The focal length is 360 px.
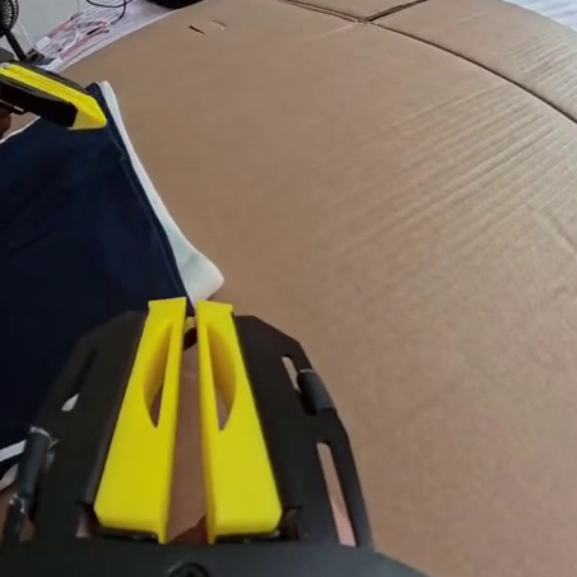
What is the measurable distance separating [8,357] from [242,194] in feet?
0.986

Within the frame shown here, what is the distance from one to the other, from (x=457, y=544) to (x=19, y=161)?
2.585 ft

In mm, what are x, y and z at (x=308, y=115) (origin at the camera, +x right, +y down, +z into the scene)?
(35, -219, 439)

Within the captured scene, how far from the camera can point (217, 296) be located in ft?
1.001

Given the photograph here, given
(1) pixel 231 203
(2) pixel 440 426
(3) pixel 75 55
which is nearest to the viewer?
(2) pixel 440 426

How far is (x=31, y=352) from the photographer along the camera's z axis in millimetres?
276

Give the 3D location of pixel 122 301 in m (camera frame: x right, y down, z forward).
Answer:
(-0.138, 0.010, 0.280)

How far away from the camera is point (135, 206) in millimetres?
343

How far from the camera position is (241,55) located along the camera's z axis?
592mm

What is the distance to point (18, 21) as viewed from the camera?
3.655ft

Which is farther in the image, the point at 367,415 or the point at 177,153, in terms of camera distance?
the point at 177,153

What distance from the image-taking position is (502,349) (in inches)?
9.60

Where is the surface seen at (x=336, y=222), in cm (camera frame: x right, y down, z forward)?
(4.6, -6.0, 33.2)

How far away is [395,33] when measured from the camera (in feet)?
1.820

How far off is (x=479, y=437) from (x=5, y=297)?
474mm

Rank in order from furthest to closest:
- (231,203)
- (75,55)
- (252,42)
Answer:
(75,55)
(252,42)
(231,203)

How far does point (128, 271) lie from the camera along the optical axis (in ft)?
0.976

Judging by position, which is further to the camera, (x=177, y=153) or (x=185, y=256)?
(x=177, y=153)

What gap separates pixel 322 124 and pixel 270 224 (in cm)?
17.1

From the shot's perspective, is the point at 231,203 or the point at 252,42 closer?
the point at 231,203

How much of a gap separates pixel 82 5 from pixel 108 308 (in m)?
1.896

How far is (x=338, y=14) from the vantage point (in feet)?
2.114

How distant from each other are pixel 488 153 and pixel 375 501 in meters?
0.349
